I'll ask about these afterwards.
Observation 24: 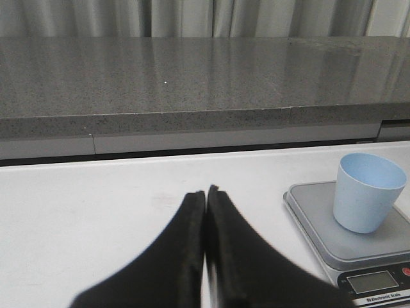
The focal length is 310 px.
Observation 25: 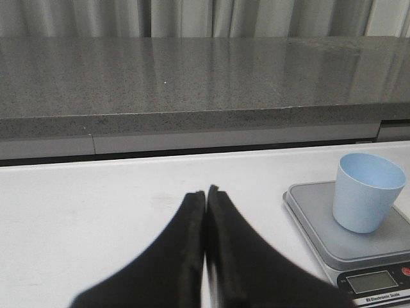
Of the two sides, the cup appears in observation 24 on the right.
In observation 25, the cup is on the right.
